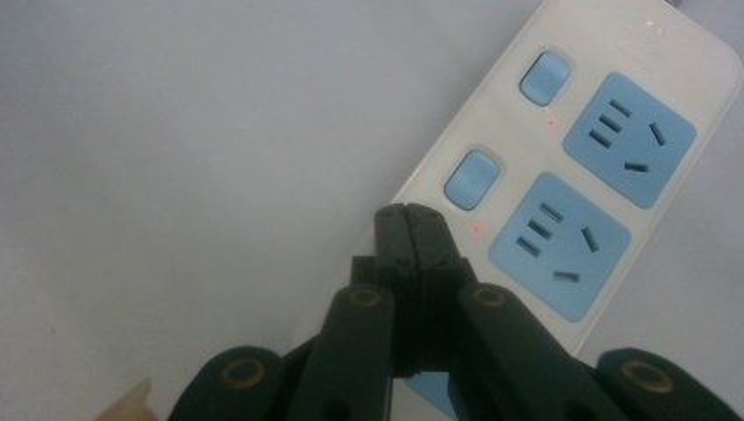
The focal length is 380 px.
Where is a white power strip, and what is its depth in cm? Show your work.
Position in the image: (551, 171)
Opposite edges: (487, 79), (663, 209)
Size in the image = √((663 − 487)² + (209 − 79)²) = 219 px
Physical size ≈ 6.9 cm
Distance = focal length × physical size ÷ size in the image = 380 × 6.9 ÷ 219 = 12.0 cm
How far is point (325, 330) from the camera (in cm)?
6.3
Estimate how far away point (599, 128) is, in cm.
12.1
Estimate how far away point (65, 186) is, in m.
0.136
